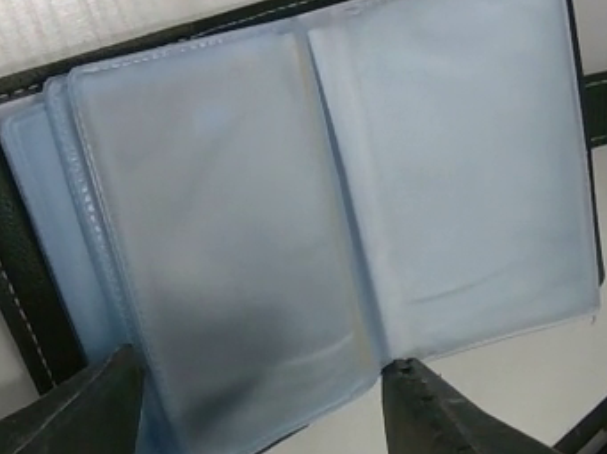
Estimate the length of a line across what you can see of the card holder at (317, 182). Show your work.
True span: about 14.3 cm
Opposite edges: (11, 325), (577, 66)
Apparent span = sqrt((577 - 11)^2 + (325 - 66)^2) = 622 px
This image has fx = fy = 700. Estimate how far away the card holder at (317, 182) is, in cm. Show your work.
Depth = focal length * true span / apparent span = 700 * 14.3 / 622 = 16.1 cm
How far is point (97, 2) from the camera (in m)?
0.14
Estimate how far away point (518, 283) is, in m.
0.18
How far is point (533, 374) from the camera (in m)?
0.24
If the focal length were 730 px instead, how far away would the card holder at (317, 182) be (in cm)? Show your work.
Depth = focal length * true span / apparent span = 730 * 14.3 / 622 = 16.8 cm
